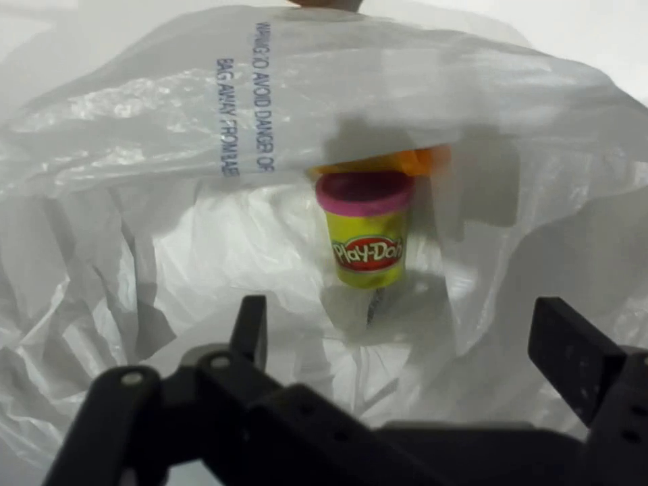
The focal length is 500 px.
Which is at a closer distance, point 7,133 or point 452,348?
point 7,133

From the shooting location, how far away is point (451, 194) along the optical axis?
0.26m

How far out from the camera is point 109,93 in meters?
0.17

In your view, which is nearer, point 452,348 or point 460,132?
point 460,132

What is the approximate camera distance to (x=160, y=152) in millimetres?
177

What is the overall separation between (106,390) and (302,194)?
200 millimetres

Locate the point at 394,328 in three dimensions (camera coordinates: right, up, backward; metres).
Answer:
(0.043, -0.052, -0.305)

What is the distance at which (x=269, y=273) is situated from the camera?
0.32m

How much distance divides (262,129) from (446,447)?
121 mm

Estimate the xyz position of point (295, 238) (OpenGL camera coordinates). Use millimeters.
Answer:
(-18, 3, -302)

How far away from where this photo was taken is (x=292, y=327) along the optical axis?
32.5 centimetres

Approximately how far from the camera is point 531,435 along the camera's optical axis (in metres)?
0.10

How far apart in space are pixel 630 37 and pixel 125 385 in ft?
0.82

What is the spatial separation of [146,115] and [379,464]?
145 mm

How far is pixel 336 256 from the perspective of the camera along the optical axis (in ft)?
0.88

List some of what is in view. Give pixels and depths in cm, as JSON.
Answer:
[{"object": "yellow Play-Doh tub", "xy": [370, 237], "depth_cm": 24.7}]

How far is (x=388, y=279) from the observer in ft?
0.87
